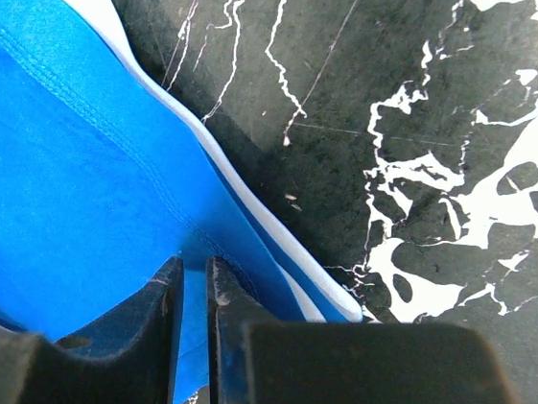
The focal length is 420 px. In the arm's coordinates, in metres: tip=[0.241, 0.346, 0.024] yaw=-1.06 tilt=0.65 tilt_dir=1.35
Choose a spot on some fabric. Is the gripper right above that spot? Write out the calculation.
Fabric: pixel (57, 188)
Going straight down, the gripper lands at: (199, 259)
Gap right in the picture: about -0.066 m
Gap up in the picture: about 0.017 m
Picture right, in the arm's axes = (cos(yaw), sin(yaw)) = (cos(-1.06), sin(-1.06)) = (0.489, -0.872)
Picture up, in the arm's axes = (-sin(yaw), cos(yaw)) = (0.872, 0.489)
Move = gap right * picture right + gap up * picture up = -0.066 * (0.489, -0.872) + 0.017 * (0.872, 0.489) = (-0.017, 0.066) m
Target = tip + move = (0.241, 0.346) + (-0.017, 0.066) = (0.224, 0.412) m
Length of the move = sqrt((-0.017)^2 + 0.066^2) = 0.068 m
Lined up (within 0.02 m)? 0.068 >= 0.02, so no
